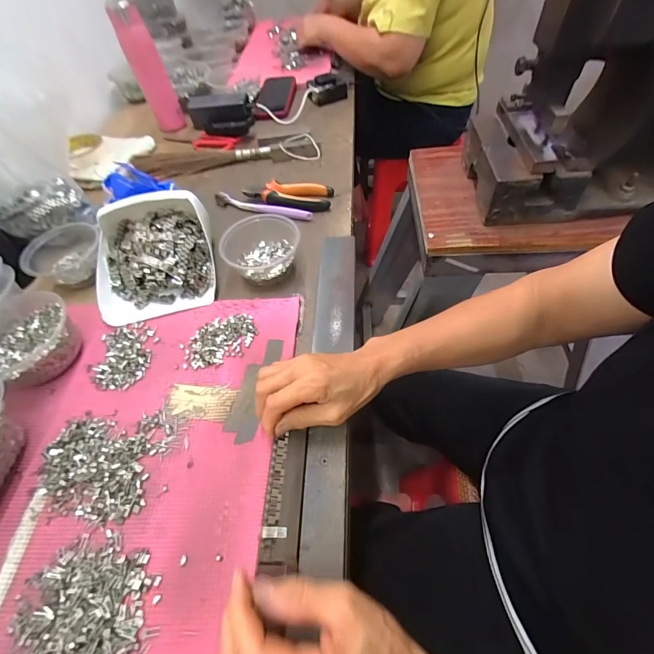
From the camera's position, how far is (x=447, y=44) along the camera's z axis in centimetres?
84.6

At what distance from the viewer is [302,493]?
312 millimetres

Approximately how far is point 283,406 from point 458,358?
0.623ft

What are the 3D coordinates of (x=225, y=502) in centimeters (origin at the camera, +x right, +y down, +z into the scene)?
(-9.3, 16.1, 31.4)

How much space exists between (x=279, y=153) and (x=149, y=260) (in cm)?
34.3

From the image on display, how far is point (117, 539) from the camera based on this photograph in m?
0.302

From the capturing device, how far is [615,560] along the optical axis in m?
0.232

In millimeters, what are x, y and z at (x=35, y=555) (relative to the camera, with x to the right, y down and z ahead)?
(-256, 201, 302)

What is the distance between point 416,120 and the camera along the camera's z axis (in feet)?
3.468

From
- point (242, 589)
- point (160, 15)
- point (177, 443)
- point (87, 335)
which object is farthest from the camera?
point (160, 15)

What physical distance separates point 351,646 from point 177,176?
73.0 centimetres

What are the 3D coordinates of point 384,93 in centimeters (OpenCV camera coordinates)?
(15.5, -62.8, 92.3)

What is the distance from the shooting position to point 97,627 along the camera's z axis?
26.3cm

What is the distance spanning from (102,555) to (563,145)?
29.15 inches

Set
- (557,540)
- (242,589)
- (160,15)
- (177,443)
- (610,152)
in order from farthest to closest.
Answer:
(160,15) > (610,152) > (177,443) > (557,540) > (242,589)

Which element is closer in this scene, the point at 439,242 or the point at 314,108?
the point at 439,242

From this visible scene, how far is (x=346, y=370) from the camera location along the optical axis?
1.044 feet

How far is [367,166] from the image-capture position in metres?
1.524

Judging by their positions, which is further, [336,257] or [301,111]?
[301,111]

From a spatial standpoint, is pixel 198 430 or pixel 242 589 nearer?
pixel 242 589

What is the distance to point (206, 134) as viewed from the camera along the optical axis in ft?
2.348

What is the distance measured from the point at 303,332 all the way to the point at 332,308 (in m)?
0.048

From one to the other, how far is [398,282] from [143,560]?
890 mm
